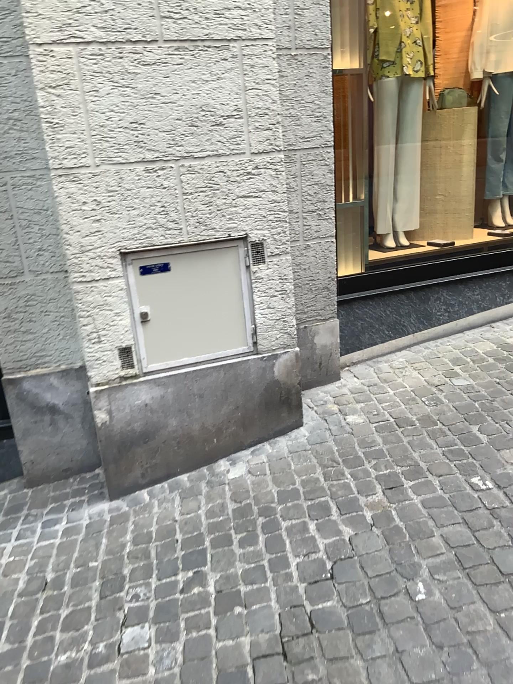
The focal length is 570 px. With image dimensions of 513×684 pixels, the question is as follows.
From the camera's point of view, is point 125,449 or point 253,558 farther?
point 125,449

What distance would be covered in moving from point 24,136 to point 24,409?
1.26 m

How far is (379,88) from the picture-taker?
3.49m

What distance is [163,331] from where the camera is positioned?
8.12 feet

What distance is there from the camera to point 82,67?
7.01 feet

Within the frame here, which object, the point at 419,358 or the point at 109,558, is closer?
the point at 109,558

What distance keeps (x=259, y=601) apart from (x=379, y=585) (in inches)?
15.3

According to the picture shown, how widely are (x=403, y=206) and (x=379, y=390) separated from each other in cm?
144

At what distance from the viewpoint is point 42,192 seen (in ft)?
7.97

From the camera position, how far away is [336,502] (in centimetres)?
223

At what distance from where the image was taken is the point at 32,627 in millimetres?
1935

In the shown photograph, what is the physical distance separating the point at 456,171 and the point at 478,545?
275 centimetres

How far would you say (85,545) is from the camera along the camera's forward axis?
2281mm

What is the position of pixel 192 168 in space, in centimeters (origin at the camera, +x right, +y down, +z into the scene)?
(-26, -68, 234)

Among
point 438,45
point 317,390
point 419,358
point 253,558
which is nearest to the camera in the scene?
point 253,558

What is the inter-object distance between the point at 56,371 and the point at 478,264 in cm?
251

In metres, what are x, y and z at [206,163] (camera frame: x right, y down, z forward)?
(-0.20, -0.71, 2.35)

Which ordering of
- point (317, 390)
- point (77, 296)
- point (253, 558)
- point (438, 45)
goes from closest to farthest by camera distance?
point (253, 558) < point (77, 296) < point (317, 390) < point (438, 45)

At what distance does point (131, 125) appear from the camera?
223 cm

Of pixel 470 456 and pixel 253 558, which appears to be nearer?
pixel 253 558

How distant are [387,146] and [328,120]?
0.94 metres

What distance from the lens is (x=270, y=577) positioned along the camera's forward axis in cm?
193

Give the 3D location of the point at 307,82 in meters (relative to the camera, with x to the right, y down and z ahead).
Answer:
(0.24, -1.19, 2.69)
